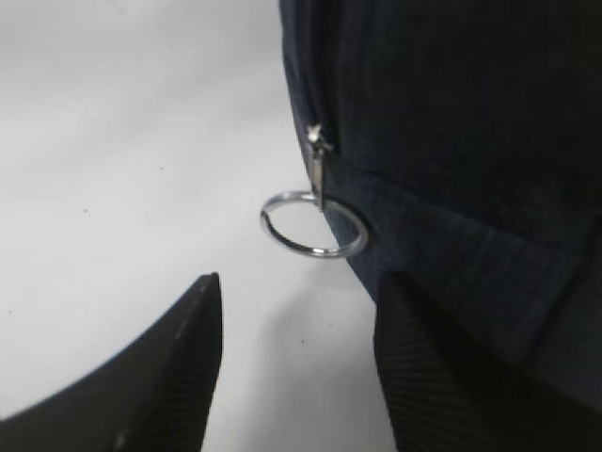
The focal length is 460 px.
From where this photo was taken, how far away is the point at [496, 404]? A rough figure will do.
Approximately 7 cm
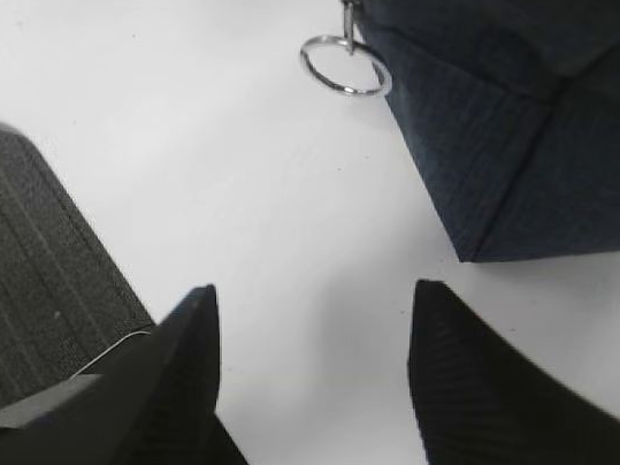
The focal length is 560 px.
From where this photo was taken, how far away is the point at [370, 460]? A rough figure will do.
Approximately 20 cm
